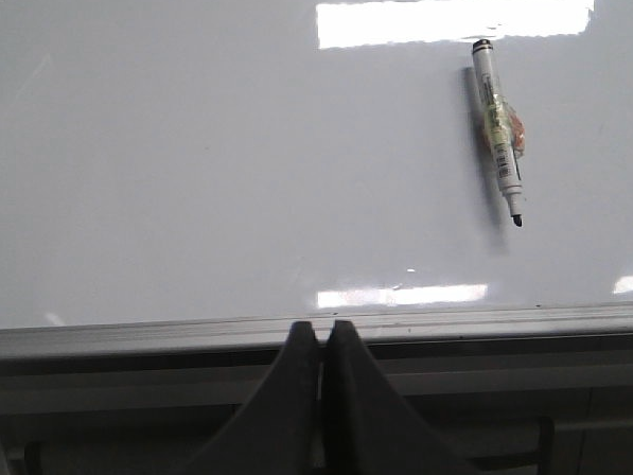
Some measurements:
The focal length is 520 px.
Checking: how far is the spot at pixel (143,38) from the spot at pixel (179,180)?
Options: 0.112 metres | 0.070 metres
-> 0.112 metres
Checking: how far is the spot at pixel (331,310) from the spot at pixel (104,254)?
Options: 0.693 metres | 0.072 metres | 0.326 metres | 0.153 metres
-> 0.153 metres
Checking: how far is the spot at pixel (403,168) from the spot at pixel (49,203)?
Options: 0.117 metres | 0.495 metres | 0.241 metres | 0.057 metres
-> 0.241 metres
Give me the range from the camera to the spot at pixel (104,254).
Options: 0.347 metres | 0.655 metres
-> 0.347 metres
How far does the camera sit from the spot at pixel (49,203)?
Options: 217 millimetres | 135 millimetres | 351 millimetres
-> 351 millimetres
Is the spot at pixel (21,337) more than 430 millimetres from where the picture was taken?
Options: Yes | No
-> No
